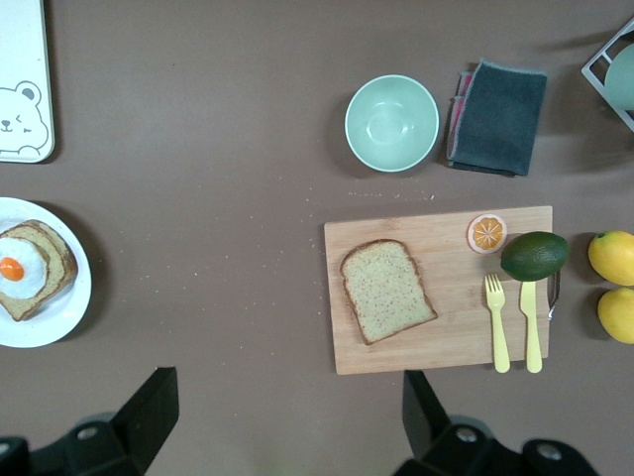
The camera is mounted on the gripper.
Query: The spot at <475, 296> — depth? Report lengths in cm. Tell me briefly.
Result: Its depth is about 56.7 centimeters.
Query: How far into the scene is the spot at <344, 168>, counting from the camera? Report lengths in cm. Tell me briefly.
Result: Maybe 55.1 centimeters.
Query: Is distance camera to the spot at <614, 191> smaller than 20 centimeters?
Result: No
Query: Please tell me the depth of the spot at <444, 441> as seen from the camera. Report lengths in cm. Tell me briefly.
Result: Approximately 10.3 centimeters.
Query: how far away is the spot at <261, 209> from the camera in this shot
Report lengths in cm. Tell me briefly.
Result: The spot at <261, 209> sits about 56.3 centimeters away.
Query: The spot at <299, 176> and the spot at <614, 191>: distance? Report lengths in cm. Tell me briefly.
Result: Looks like 45.7 centimeters.
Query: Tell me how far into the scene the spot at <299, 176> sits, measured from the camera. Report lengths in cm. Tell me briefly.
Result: Depth: 55.3 centimeters.
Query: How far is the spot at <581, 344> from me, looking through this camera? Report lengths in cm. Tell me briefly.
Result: Maybe 59.4 centimeters.
